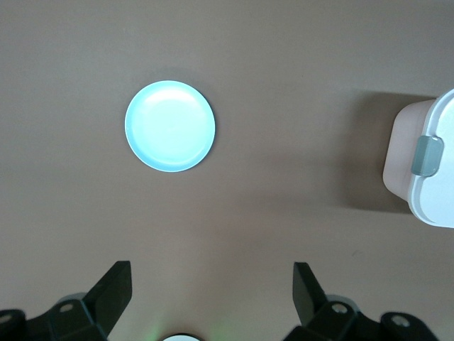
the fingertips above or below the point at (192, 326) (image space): above
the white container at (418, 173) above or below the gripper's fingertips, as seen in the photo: above
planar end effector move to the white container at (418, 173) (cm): right: 32, then up: 4
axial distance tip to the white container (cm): 29
